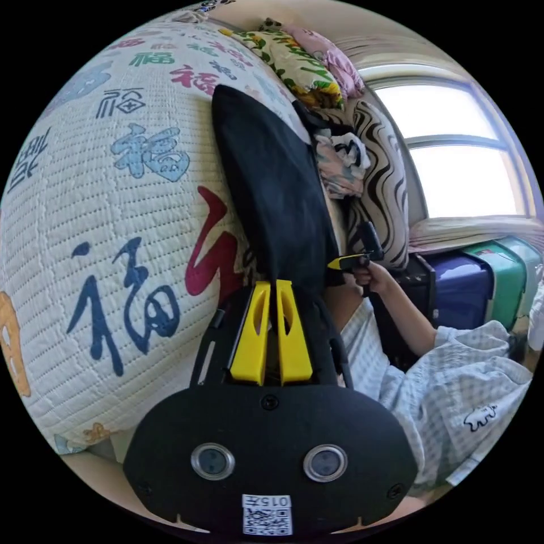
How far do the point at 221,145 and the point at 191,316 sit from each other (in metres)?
0.242

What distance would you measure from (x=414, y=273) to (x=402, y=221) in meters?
0.274

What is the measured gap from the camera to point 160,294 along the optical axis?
0.139 m

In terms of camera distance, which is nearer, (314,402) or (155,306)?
(314,402)

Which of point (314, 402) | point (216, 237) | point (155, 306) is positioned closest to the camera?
point (314, 402)

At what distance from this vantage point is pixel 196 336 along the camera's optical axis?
16.7 centimetres

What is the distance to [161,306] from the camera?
0.138 metres

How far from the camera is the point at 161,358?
0.424 ft

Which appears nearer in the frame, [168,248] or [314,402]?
[314,402]

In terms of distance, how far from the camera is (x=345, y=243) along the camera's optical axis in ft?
2.315

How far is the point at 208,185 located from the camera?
18.7 centimetres

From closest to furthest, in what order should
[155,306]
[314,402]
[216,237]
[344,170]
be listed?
[314,402] < [155,306] < [216,237] < [344,170]

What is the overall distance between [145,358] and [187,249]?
12.7cm

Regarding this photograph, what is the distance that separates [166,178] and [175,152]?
0.048m

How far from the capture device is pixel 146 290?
0.127m

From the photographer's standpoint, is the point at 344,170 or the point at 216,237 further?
the point at 344,170

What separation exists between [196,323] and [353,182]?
0.822 meters

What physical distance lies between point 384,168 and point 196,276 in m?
0.952

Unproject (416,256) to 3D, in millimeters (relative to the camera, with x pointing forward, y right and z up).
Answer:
(797, 936, 138)

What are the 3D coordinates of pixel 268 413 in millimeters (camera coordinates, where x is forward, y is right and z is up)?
(42, -2, -46)

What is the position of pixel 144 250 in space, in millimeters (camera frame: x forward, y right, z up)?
(128, -131, 27)

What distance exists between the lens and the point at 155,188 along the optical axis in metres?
0.133

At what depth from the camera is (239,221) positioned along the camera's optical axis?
8.91 inches
